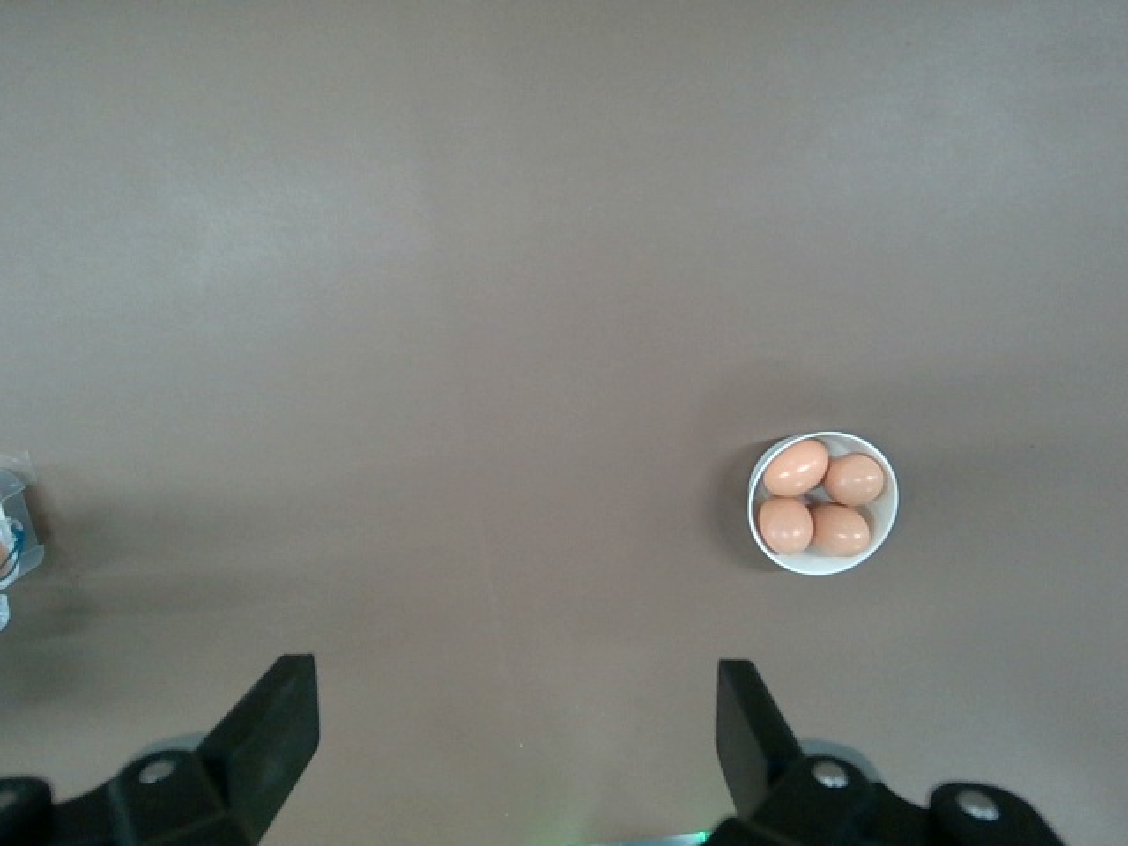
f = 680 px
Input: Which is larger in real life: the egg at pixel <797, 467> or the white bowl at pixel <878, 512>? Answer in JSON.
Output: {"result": "white bowl"}
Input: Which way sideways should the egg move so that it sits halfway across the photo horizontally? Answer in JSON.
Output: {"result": "left"}
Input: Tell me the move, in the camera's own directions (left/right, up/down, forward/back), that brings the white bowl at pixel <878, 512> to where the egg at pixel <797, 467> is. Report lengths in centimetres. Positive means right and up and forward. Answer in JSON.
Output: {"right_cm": -7.0, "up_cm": 3.6, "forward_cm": -1.3}
